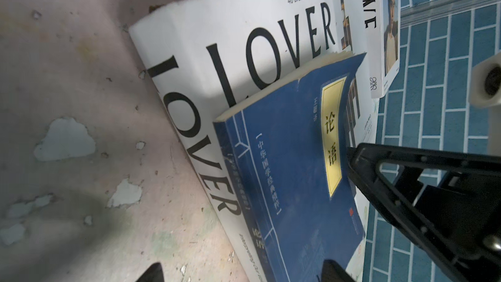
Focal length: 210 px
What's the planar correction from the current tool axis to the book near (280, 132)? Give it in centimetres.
Right: 2.2 centimetres, up: 4.4 centimetres
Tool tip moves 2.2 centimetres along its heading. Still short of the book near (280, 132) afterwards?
Yes
